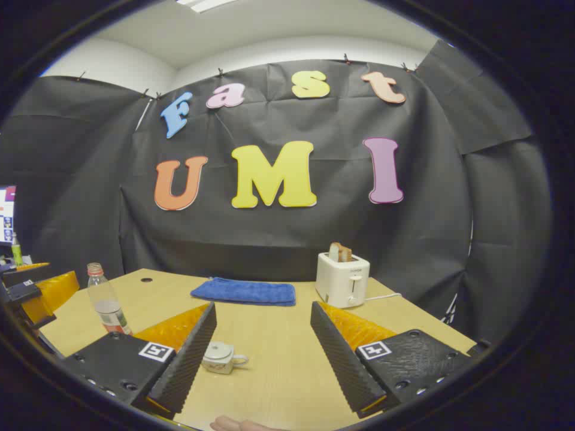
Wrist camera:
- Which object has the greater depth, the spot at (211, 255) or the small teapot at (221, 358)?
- the spot at (211, 255)
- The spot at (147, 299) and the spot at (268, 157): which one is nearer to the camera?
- the spot at (147, 299)
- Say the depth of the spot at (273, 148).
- 81.6 centimetres
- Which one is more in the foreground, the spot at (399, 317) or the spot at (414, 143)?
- the spot at (399, 317)
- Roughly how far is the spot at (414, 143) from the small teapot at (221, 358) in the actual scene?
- 103.0 centimetres
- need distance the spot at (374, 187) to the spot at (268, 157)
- 47.4 centimetres
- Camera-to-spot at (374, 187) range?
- 69.8 centimetres
